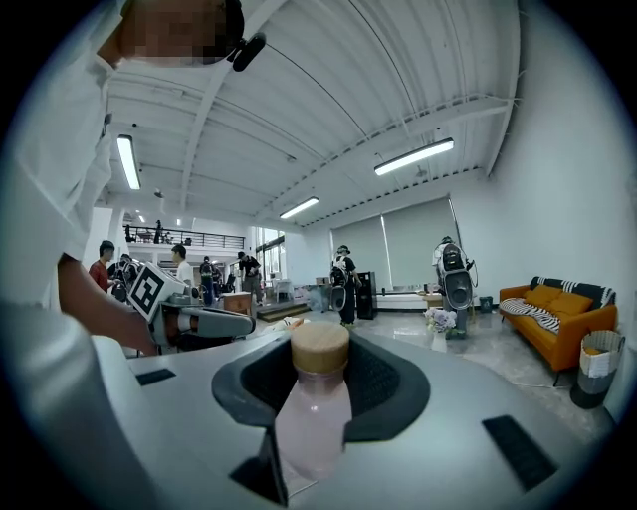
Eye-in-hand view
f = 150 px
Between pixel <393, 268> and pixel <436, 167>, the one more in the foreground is pixel <436, 167>.
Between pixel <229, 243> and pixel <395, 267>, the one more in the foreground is pixel <395, 267>.
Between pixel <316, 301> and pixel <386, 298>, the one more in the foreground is pixel <386, 298>.
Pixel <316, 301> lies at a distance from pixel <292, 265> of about 2.21 metres.
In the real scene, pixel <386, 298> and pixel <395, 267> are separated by 0.86 metres, point to point.
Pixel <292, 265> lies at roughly 6.25 metres from the camera.
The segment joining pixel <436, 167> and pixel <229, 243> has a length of 9.12 metres.
